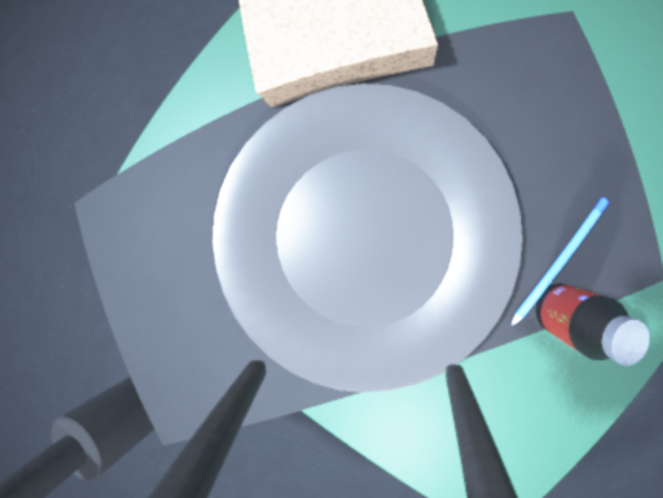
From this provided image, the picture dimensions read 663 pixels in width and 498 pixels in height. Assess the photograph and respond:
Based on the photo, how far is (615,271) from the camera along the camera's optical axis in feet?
1.011

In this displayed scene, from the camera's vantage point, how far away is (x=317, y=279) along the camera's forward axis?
0.349 metres

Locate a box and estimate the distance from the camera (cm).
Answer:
[334,20], 30.0 cm

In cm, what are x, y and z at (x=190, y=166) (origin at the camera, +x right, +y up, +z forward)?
(-13.6, 8.1, 37.0)

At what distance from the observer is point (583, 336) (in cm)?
22.9

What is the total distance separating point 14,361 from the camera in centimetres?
134.8

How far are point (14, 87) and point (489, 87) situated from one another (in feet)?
6.314

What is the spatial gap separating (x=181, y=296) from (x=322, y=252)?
14.8cm

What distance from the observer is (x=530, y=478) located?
0.326 metres

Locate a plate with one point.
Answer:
(368,238)

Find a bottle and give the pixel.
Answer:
(592, 324)

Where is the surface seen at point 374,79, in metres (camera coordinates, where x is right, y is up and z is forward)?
(0.035, 0.152, 0.340)

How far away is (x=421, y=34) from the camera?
0.951ft

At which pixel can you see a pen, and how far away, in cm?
(561, 260), 31.0 cm

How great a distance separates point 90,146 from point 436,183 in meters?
1.346

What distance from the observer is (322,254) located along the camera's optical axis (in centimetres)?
34.8

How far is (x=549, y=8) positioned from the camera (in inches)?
12.21
